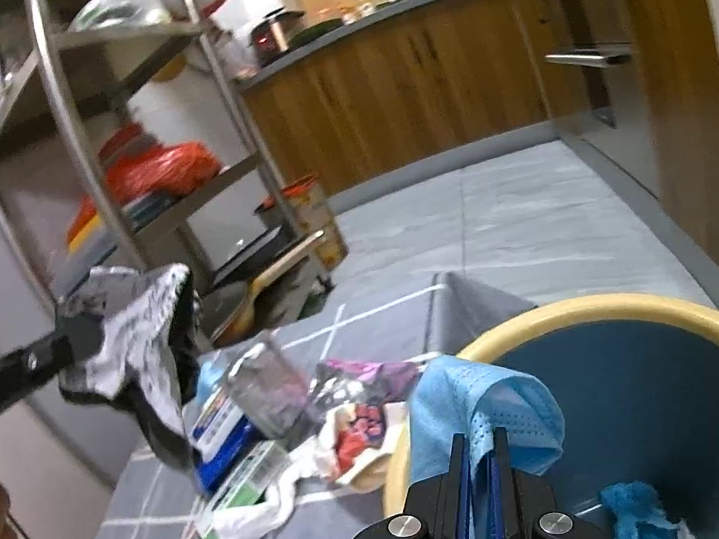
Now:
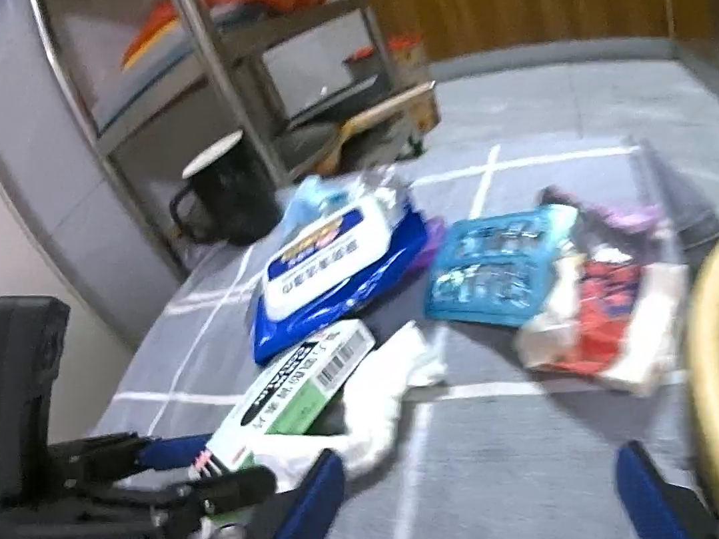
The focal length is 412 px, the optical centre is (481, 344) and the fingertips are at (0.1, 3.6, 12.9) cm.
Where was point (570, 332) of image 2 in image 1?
[332, 457]
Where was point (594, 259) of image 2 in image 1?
[360, 404]
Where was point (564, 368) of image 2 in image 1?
[335, 479]
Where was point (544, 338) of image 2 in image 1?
[323, 461]
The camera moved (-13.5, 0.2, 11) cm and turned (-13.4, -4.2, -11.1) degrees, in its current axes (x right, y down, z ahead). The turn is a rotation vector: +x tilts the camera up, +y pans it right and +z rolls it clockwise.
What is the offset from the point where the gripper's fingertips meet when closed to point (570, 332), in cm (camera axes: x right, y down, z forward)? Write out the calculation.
Same point in image 1: (332, 457)
Lens distortion: too large to triangulate
Depth by eye ≈ 18.3 cm
Right of the camera = (x - centre x) × depth / focal length = (570 - 481) × 18.3 / 412 = 4.0 cm
Down from the camera = (y - centre y) × depth / focal length = (332 - 344) × 18.3 / 412 = -0.5 cm
From the fingertips = (right, down, depth) - fingertips = (4.0, -0.5, 18.3) - (0.1, 3.6, 12.9) = (3.9, -4.1, 5.4) cm
Between the fingers? no
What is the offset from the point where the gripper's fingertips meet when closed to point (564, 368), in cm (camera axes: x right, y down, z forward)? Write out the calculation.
Same point in image 1: (335, 479)
Lens distortion: too large to triangulate
Depth by eye ≈ 18.7 cm
Right of the camera = (x - centre x) × depth / focal length = (564 - 481) × 18.7 / 412 = 3.8 cm
Down from the camera = (y - centre y) × depth / focal length = (368 - 344) × 18.7 / 412 = 1.1 cm
From the fingertips = (right, down, depth) - fingertips = (3.8, 1.1, 18.7) - (0.1, 3.6, 12.9) = (3.7, -2.5, 5.8) cm
Between the fingers? no
